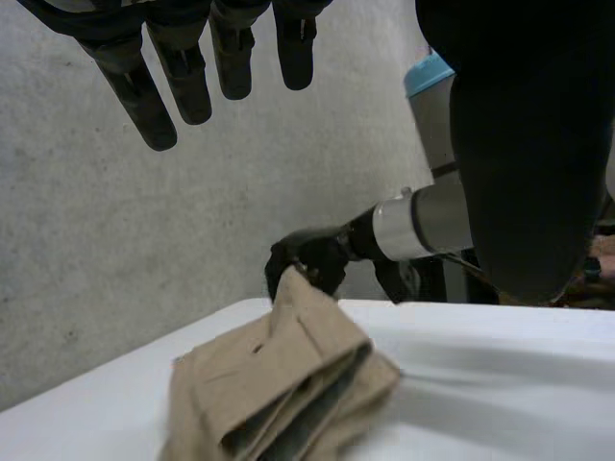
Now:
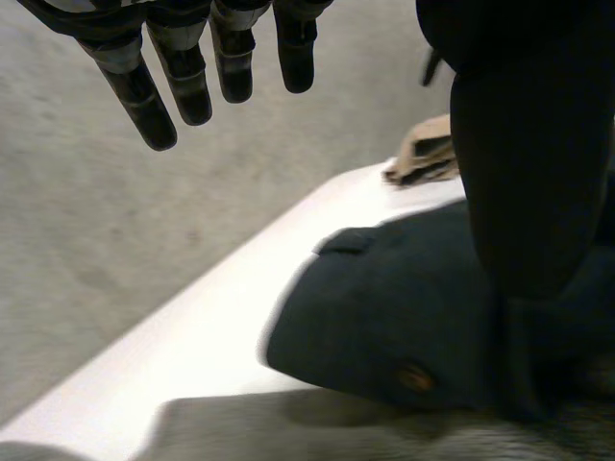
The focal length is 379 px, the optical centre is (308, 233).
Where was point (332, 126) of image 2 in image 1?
[257, 249]
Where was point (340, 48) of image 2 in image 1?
[282, 182]
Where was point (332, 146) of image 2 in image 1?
[251, 268]
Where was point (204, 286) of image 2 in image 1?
[60, 398]
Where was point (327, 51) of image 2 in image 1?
[269, 182]
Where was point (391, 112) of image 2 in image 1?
hidden
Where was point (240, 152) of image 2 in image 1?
[155, 258]
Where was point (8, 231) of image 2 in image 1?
out of view
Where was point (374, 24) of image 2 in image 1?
[319, 168]
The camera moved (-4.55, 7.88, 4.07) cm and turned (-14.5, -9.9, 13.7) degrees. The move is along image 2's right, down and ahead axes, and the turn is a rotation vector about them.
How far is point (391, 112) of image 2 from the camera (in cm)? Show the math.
In image 1: hidden, so can't triangulate
Depth by eye ≈ 122.8 cm
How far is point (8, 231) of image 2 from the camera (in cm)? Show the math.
In image 1: out of view, so can't triangulate
Depth by eye ≈ 53.0 cm
